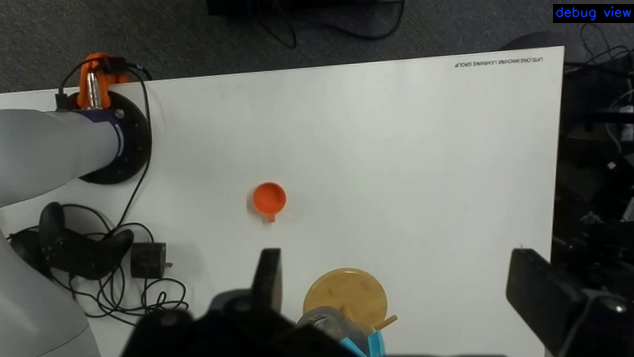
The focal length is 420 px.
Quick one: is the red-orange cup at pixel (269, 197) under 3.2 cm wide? No.
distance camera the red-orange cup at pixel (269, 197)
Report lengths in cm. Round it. About 75 cm.
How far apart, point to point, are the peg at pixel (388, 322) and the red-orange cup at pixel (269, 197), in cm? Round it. About 34 cm.
